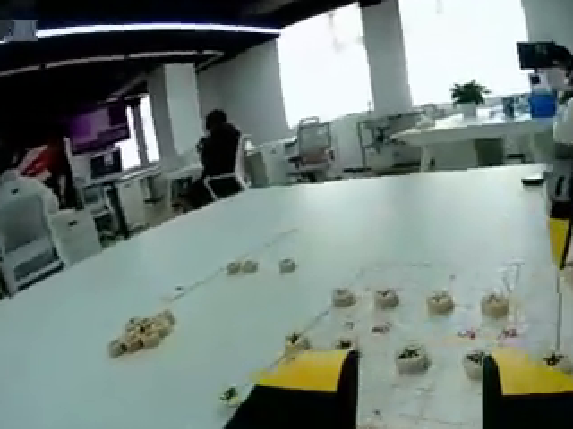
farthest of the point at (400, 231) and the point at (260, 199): point at (260, 199)
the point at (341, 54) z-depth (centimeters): 538.1
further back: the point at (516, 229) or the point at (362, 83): point at (362, 83)
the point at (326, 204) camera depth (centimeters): 92.5
